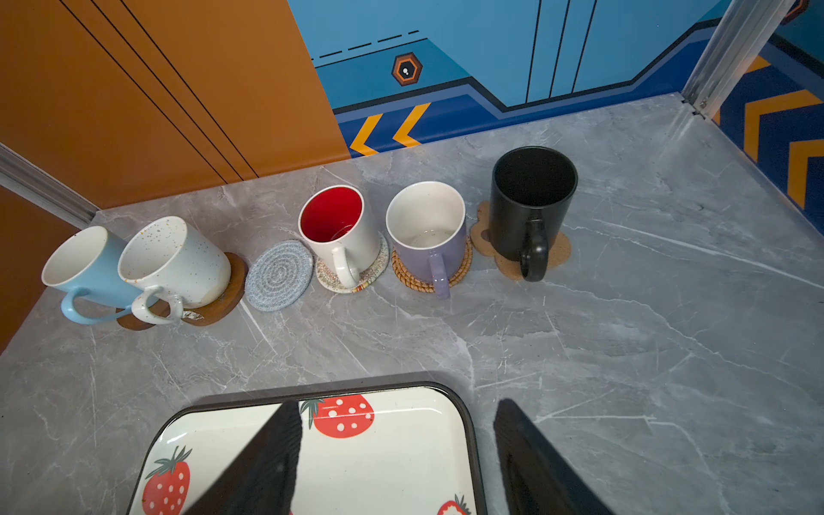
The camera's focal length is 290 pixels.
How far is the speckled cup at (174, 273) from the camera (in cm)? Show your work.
Real span ≈ 11.9 cm
Endpoints: (148, 225), (193, 308)
Span in the image = √((193 - 148)² + (308 - 225)²) = 94 px
Distance from the camera = focal length × real span / span in the image = 290 × 11.9 / 94 = 36.7 cm
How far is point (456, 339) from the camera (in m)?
0.328
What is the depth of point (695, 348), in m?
0.277
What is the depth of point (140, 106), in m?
0.474
